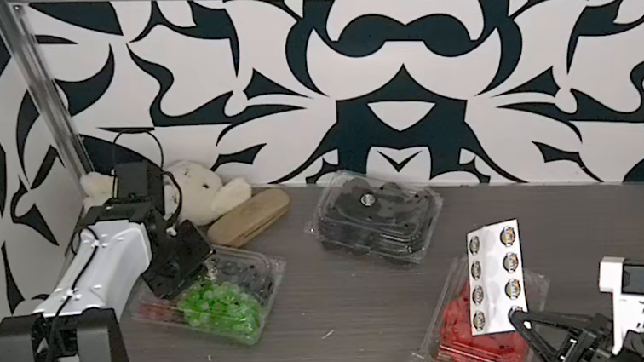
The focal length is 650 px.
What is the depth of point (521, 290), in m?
0.685
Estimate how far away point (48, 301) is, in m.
0.562
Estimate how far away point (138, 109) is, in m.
1.137
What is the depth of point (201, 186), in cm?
112.3
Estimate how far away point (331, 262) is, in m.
1.120
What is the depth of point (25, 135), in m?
1.057
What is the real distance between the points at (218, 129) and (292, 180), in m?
0.173
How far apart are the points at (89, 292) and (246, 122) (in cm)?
64.3
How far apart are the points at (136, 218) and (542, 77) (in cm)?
72.4
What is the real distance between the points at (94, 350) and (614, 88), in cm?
94.7
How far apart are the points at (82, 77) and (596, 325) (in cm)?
91.5
